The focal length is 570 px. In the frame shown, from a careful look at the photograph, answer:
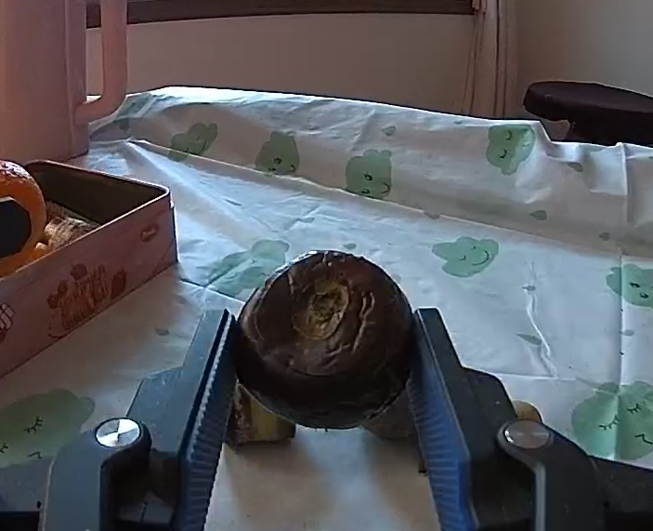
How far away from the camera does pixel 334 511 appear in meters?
0.201

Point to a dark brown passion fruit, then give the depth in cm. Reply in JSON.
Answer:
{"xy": [322, 339], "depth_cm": 10.9}

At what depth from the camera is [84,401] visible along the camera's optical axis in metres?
0.243

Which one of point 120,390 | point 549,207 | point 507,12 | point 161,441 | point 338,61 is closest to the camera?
point 161,441

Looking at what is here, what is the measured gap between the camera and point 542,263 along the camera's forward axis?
379 millimetres

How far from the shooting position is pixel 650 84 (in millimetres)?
2100

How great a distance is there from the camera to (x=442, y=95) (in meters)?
2.299

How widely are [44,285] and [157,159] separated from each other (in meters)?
0.292

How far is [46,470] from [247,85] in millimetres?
1626

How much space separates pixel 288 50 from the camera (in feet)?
5.433

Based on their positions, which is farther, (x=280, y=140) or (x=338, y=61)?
(x=338, y=61)

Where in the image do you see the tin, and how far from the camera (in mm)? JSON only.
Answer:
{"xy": [49, 307], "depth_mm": 275}

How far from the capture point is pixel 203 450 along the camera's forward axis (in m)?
0.087

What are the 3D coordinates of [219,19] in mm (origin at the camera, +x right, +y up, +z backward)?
(-296, 669, -1448)

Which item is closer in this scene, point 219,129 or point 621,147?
point 621,147

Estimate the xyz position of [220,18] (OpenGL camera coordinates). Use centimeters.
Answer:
(-29.3, 67.3, -144.5)

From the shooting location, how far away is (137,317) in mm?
310

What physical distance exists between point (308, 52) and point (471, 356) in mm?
1611

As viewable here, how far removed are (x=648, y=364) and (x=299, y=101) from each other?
0.406 meters
